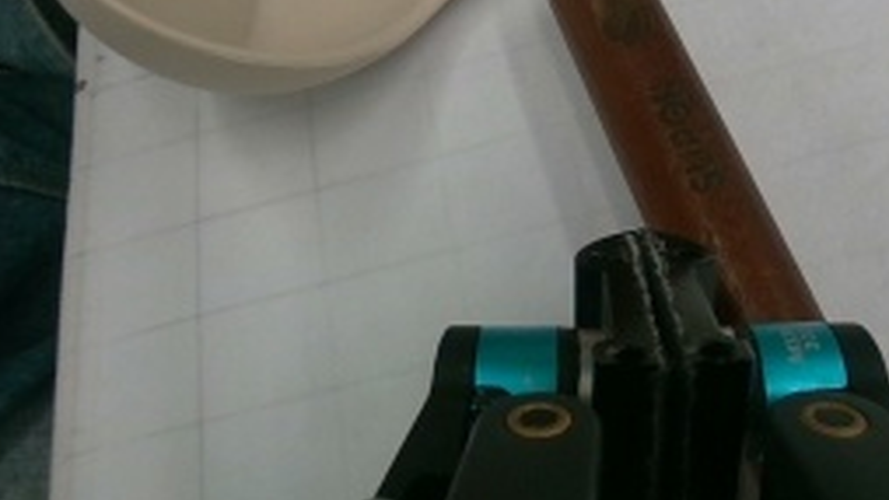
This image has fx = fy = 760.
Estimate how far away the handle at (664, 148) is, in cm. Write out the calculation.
Actual size ≈ 1.8 cm
Endpoints: (621, 171), (721, 120)
Size in the image = √((721 - 621)² + (171 - 120)²) = 112 px
Distance from the camera = focal length × actual size / size in the image = 760 × 1.8 / 112 = 12.2 cm
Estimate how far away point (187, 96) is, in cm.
15.6
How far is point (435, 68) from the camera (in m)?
0.150
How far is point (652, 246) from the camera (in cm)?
9.2
